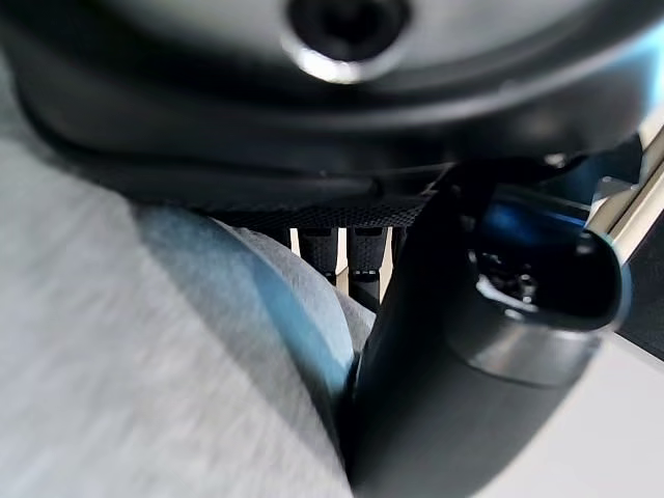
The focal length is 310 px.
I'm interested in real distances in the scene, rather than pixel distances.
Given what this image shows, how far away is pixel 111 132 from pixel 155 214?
0.070ft

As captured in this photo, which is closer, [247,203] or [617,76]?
[617,76]

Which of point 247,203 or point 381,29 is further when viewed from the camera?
point 247,203

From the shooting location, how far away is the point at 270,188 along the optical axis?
62 millimetres

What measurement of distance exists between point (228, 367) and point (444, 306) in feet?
0.15

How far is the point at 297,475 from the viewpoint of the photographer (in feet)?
0.22

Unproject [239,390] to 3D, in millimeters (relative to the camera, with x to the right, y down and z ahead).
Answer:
(-22, 27, 65)

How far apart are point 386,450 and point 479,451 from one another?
0.02 meters

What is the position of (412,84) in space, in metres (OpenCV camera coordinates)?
(0.010, -0.026, 0.046)

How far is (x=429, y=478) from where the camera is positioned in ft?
0.26

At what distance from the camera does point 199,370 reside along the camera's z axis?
0.197 ft

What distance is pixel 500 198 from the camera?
0.06 metres

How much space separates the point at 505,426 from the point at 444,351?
2.3 centimetres

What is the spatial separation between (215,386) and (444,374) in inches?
1.78

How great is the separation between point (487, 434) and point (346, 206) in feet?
0.20

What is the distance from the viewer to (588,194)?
60 millimetres

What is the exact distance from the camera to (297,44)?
43mm

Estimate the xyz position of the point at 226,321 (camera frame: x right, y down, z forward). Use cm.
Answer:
(-2.7, 1.3, 7.1)

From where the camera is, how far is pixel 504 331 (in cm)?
5.5

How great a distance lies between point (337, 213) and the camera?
9.4 centimetres
